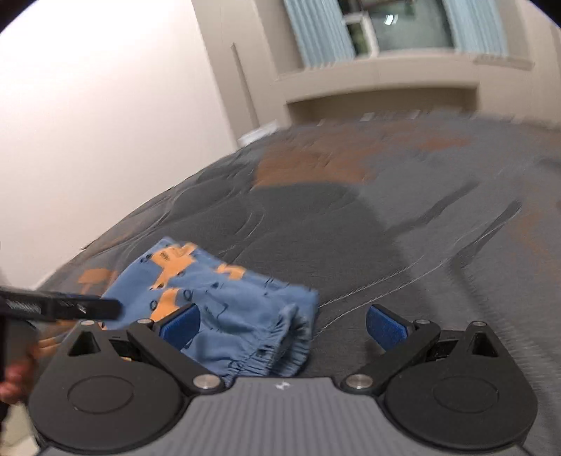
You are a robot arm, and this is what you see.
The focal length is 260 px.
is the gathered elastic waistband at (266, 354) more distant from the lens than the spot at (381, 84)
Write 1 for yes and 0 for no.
0

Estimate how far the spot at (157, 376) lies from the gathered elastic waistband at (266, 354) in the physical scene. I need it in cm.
Approx. 8 cm

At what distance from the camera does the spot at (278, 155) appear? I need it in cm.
Approx. 73 cm

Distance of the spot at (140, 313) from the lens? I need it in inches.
Approx. 8 in

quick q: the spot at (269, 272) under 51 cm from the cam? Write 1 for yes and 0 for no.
1

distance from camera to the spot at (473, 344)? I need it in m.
Approx. 0.07 m

